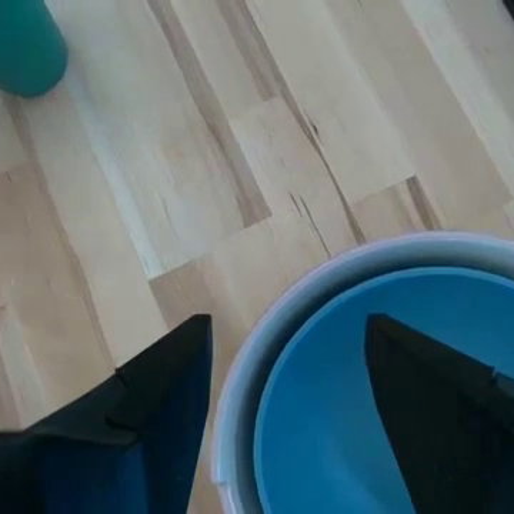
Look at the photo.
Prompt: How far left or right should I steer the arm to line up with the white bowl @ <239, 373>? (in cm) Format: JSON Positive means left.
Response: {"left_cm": 1.6}

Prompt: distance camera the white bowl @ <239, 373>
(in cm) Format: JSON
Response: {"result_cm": 19.6}

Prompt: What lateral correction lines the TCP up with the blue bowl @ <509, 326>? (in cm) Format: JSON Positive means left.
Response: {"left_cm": -10.1}

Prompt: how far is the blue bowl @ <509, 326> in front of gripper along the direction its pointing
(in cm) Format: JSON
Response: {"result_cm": 8.2}

